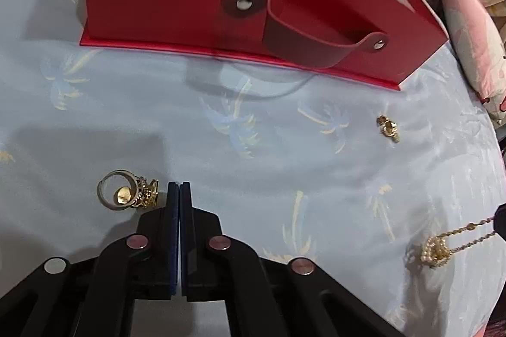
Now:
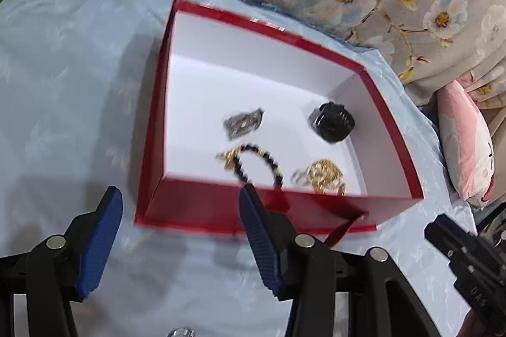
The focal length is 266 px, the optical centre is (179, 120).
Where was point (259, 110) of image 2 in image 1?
out of view
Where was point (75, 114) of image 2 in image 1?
out of view
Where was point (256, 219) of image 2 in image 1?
on the gripper
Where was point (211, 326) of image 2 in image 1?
[189, 177]
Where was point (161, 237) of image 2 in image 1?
[113, 55]
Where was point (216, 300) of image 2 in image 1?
[193, 136]
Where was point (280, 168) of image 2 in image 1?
hidden
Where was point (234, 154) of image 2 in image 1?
out of view
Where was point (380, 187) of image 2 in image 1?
hidden
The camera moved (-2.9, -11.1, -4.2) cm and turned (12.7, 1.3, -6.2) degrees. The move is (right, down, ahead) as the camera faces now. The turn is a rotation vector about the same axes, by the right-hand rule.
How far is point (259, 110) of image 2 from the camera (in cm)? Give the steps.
Match in image 1: out of view, so can't triangulate
Depth by eye ≈ 33.3 cm
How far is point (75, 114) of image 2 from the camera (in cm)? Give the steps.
Match in image 1: out of view, so can't triangulate
Depth by eye ≈ 27.0 cm
